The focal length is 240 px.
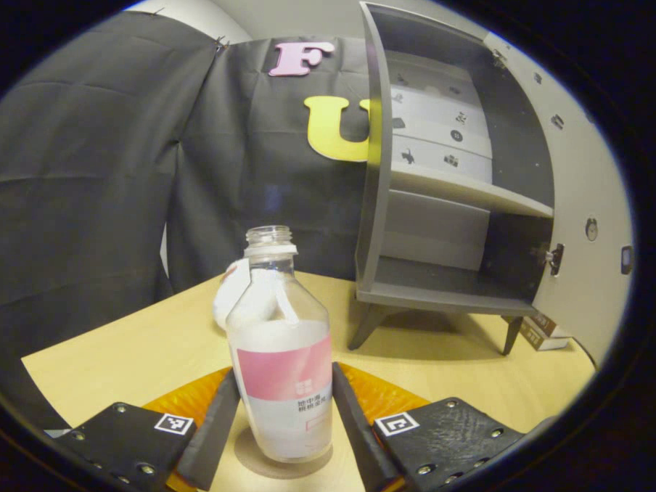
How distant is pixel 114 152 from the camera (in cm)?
48.6

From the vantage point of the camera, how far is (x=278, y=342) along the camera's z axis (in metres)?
0.100

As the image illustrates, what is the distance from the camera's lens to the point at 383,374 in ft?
1.098

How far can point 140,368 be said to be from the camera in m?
0.221

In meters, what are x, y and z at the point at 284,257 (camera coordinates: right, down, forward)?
(-0.023, 0.007, 0.122)

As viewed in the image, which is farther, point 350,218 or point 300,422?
point 350,218

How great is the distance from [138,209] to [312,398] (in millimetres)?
938

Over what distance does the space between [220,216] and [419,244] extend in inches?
29.72

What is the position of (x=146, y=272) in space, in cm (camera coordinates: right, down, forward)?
(-74.2, 12.3, 74.1)

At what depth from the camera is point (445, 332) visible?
49.2cm

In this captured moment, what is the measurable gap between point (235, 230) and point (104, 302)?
65.1 centimetres

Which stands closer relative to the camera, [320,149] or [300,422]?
[300,422]

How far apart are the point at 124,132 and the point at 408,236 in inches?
41.14

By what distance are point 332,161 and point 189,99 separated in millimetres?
764

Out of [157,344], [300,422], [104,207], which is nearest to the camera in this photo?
[300,422]

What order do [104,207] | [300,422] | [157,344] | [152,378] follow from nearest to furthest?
[300,422] → [152,378] → [157,344] → [104,207]

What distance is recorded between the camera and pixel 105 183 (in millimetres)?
490

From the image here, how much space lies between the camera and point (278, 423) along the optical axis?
0.301ft

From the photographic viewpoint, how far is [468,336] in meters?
0.471

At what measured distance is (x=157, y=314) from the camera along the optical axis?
388mm

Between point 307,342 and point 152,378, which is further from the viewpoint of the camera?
point 152,378

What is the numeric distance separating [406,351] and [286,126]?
35.99 inches

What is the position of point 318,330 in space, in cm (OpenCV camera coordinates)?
(-0.3, 4.9, 11.2)
